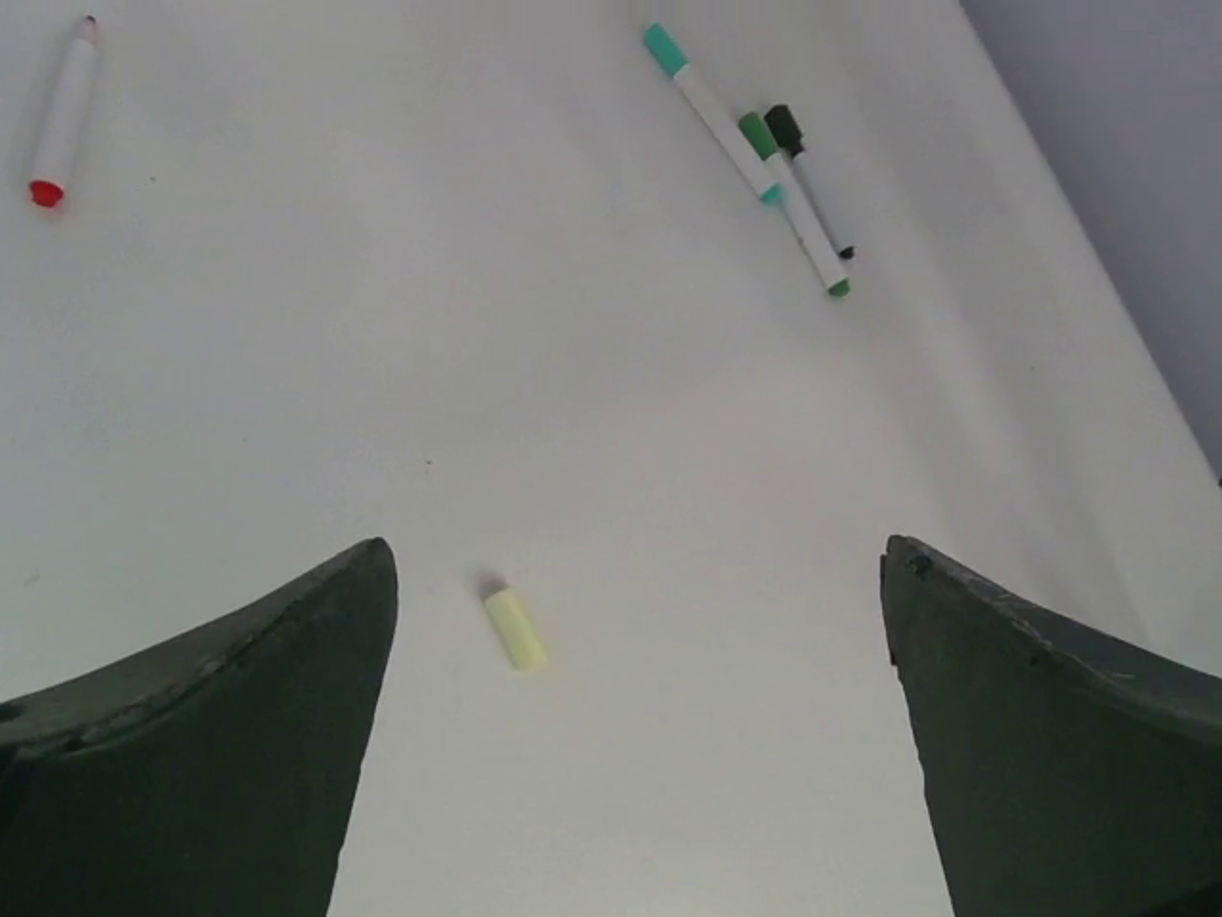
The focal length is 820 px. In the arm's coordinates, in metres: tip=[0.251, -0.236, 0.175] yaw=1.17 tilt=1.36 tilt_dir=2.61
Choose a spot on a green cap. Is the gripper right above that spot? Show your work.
Green cap: at (753, 125)
Going straight down, the gripper lands at: (401, 695)
Offset right in the image ~ 0.161 m
Offset up in the image ~ 0.338 m
Image right, in the arm's axes = (cos(yaw), sin(yaw)) = (cos(1.17), sin(1.17)) = (0.390, 0.921)
Image up, in the arm's axes = (-sin(yaw), cos(yaw)) = (-0.921, 0.390)
Move = offset right * image right + offset up * image up = 0.161 * (0.390, 0.921) + 0.338 * (-0.921, 0.390) = (-0.249, 0.280) m
New position = tip + move = (0.251, -0.236) + (-0.249, 0.280) = (0.002, 0.044) m
Distance to move = sqrt((-0.249)**2 + 0.280**2) = 0.375 m
Lined up (within 0.02 m)? 0.375 >= 0.02, so no
